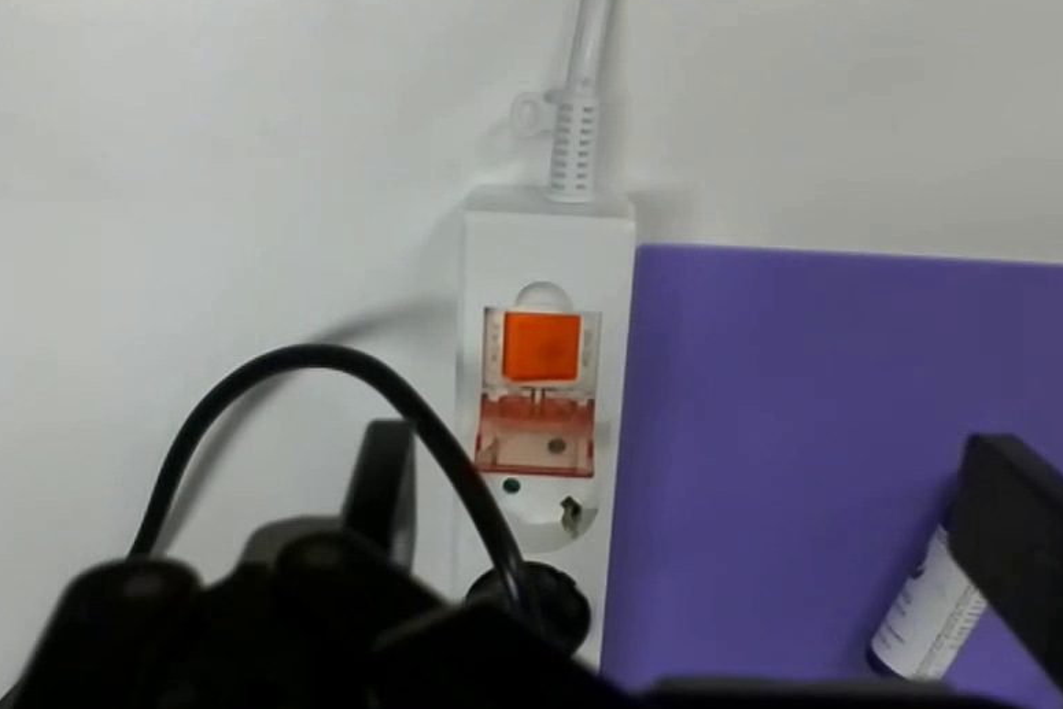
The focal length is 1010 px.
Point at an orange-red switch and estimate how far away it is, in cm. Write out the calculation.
Position in the image: (542, 335)
Edges: (502, 346), (579, 346)
Size in the image = 579 - 502 = 77 px
Real size ≈ 2.2 cm
Depth = focal length · real size / size in the image = 1010 · 2.2 / 77 = 28.9 cm
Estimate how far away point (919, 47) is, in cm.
29.3
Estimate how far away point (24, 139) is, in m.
0.32
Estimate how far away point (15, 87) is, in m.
0.31
